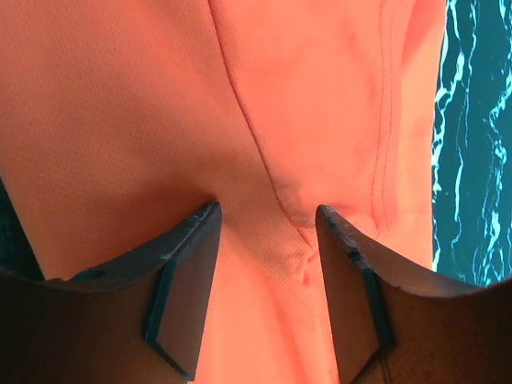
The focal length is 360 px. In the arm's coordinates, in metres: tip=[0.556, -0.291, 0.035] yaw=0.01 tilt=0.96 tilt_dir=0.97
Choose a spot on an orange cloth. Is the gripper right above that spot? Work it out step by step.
Orange cloth: at (155, 81)
Spot straight below the gripper: (254, 209)
Offset right in the picture: about -0.042 m
Offset up in the picture: about 0.050 m
Picture right, in the arm's axes = (cos(yaw), sin(yaw)) = (cos(0.01), sin(0.01)) = (1.000, 0.010)
Picture up, in the arm's axes = (-sin(yaw), cos(yaw)) = (-0.010, 1.000)
Move = offset right * picture right + offset up * picture up = -0.042 * (1.000, 0.010) + 0.050 * (-0.010, 1.000) = (-0.043, 0.050) m
Target = tip + move = (0.556, -0.291) + (-0.043, 0.050) = (0.513, -0.241) m
Length of the move = sqrt((-0.043)^2 + 0.050^2) = 0.066 m
Lined up (within 0.02 m)? 0.066 >= 0.02, so no
